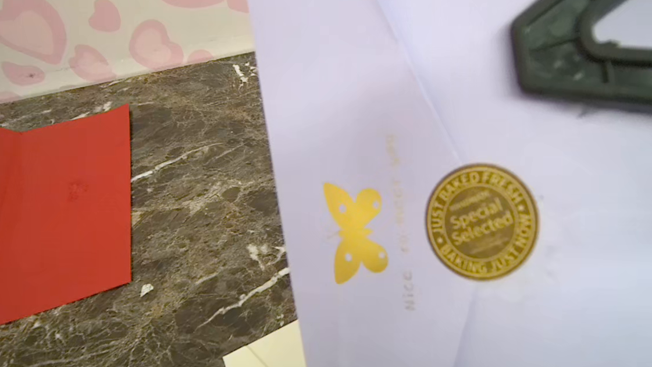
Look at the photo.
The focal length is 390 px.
The round gold seal width (cm)? Answer in JSON.
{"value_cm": 2.4}

How far away from the viewer does the round gold seal sit (cm)? Answer in JSON.
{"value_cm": 8.7}

I want to know how far the gold butterfly is from the camera. Give it in cm. Answer in JSON.
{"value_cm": 9.5}

